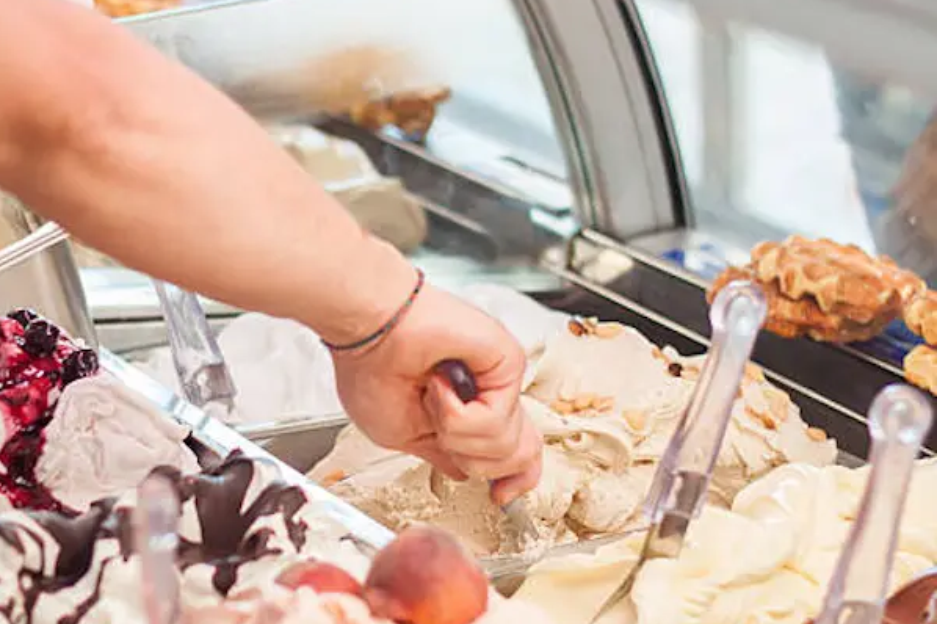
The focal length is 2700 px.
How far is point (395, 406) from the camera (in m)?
1.38
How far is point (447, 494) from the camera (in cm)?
165.7
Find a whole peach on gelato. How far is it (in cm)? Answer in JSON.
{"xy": [426, 582], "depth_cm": 117.2}
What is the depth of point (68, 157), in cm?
115.2
